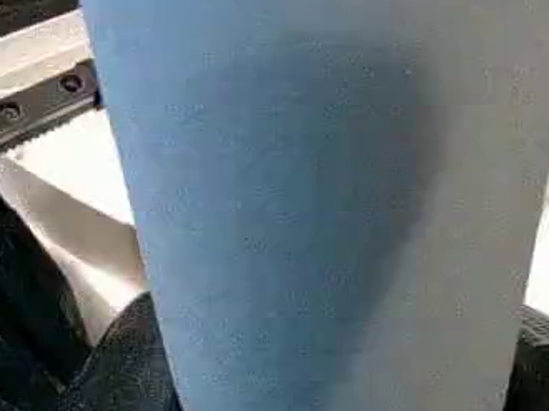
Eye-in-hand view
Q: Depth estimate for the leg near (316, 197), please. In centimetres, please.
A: around 5.0 cm
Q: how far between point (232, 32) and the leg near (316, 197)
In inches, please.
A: around 0.5 in
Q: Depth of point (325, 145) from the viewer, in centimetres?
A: around 4.8 cm
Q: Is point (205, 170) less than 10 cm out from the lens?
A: yes
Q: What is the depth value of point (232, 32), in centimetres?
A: around 4.5 cm
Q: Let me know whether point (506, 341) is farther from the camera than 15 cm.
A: no
